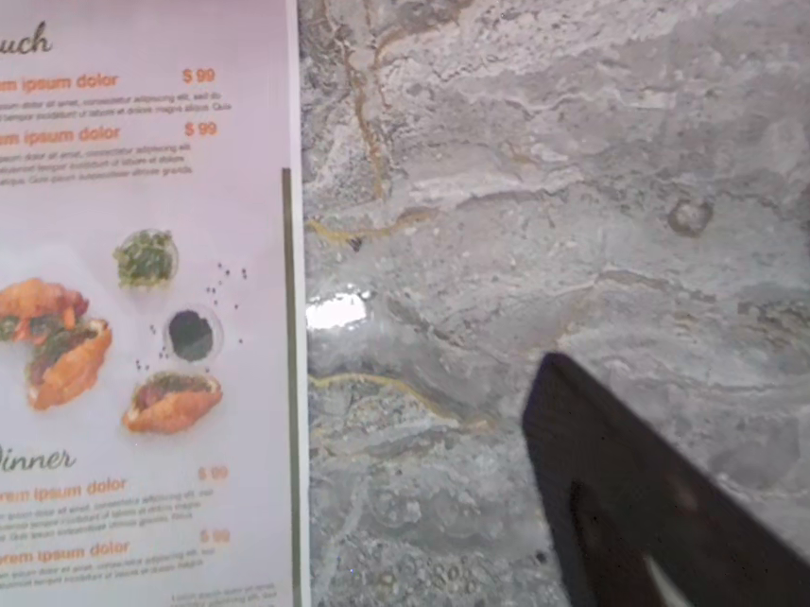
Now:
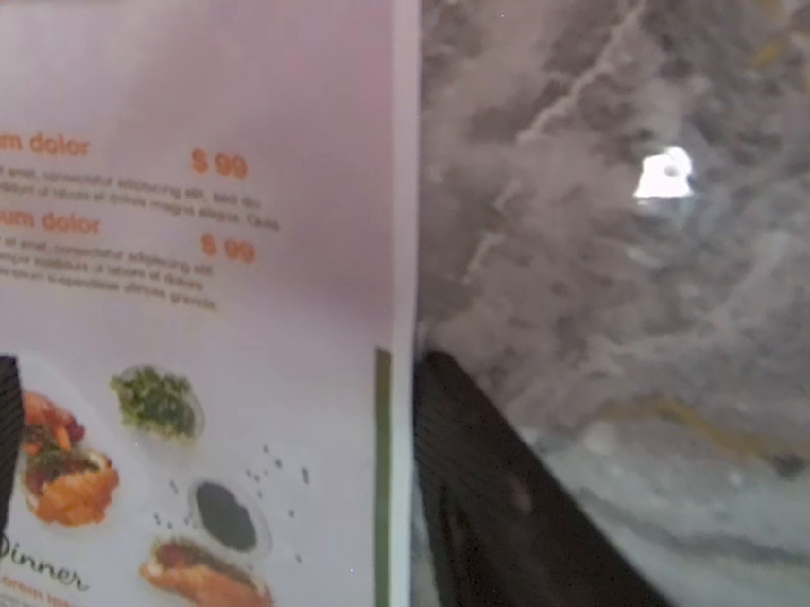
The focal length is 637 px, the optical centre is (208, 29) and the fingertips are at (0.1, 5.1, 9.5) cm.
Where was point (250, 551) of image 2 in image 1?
[208, 355]
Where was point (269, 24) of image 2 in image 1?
out of view
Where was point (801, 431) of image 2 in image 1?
[359, 223]
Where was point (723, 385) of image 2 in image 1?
[329, 206]
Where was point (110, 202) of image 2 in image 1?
[127, 114]
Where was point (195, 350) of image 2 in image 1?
[177, 206]
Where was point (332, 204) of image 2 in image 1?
[258, 89]
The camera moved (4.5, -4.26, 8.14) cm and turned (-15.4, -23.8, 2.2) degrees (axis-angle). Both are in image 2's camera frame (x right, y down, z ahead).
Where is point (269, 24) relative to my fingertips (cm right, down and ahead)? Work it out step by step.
Match in image 1: out of view, so can't triangulate
Estimated depth ~ 8.6 cm
Right of the camera = (x - centre x) * depth / focal length = (269 - 208) * 8.6 / 637 = 0.8 cm
Down from the camera = (y - centre y) * depth / focal length = (24 - 29) * 8.6 / 637 = -0.1 cm
From the fingertips = (right, down, depth) - fingertips = (0.8, -0.1, 8.6) - (0.1, 5.1, 9.5) = (0.7, -5.2, -0.9) cm
Between the fingers? no
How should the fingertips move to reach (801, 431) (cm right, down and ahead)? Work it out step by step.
Match in image 1: (359, 223)
Lens distortion: small
Corrected for the turn = (359, 223) rotated by (15.4, 23.8, -2.2) degrees = (680, 53)
Parallax in y = 53 - 431 = -378 px
Pixels from centre = 53 - 29 = 24 px
Depth = (focal length * move down - pixels from centre * move ahead) / parallax = (637 * (-4.26) - 24 * 8.14) / (-378) = (-2713.62 - 195.36) / (-378) = -2908.98 / (-378) = 7.7 cm
Right of the camera ~ 7.2 cm
Down from the camera ~ 4.5 cm
From the fingertips = (right, down, depth) - fingertips = (7.2, 4.5, 7.7) - (0.1, 5.1, 9.5) = (7.1, -0.6, -1.8) cm
Between the fingers? no
